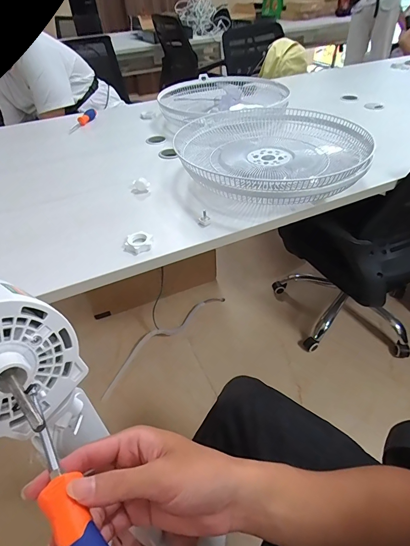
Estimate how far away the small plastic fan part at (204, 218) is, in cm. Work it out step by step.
Edges: (204, 210), (204, 227)
Real span across the view ~ 3.6 cm
Span in the image = 227 - 210 = 17 px
Focal length ~ 330 px
Distance from the camera = focal length * real span / span in the image = 330 * 3.6 / 17 = 69.9 cm
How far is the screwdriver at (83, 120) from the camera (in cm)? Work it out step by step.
Edges: (69, 132), (97, 112)
Real span across the view ~ 12.4 cm
Span in the image = sqrt((97 - 69)**2 + (132 - 112)**2) = 34 px
Distance from the camera = focal length * real span / span in the image = 330 * 12.4 / 34 = 120.4 cm
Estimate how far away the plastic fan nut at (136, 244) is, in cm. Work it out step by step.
Edges: (124, 242), (152, 242)
Real span across the view ~ 5.5 cm
Span in the image = 152 - 124 = 28 px
Distance from the camera = focal length * real span / span in the image = 330 * 5.5 / 28 = 64.8 cm
